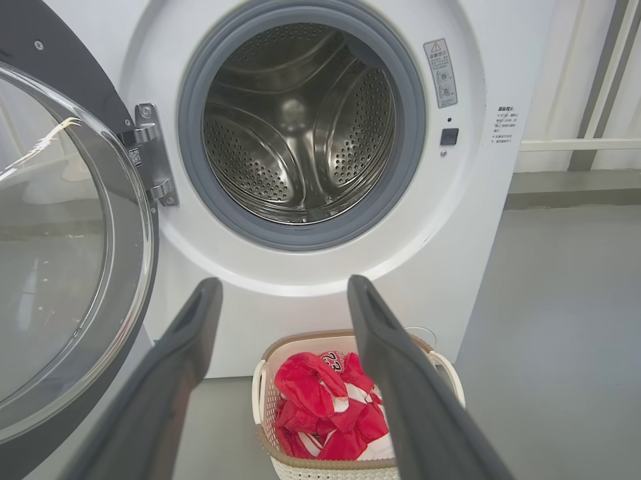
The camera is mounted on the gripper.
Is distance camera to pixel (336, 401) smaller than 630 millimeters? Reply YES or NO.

YES

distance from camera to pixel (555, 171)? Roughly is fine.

about 1465 millimeters

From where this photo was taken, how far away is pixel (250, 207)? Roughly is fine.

about 524 millimeters

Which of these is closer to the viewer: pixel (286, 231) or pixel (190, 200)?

pixel (190, 200)

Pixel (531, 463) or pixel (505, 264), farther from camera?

pixel (505, 264)

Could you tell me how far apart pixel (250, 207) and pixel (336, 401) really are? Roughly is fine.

about 330 millimeters

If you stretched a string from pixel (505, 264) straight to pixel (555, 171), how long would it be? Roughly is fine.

about 670 millimeters

